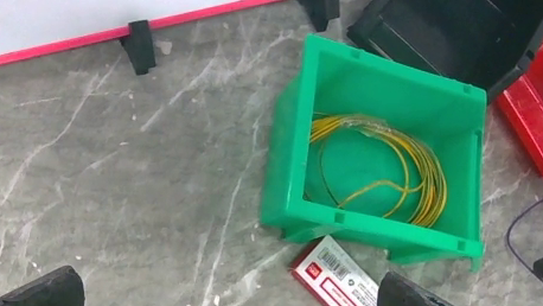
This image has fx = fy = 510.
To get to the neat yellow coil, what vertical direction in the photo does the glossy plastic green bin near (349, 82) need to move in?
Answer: down
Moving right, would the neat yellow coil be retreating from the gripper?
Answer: yes
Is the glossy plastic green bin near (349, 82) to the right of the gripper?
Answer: yes
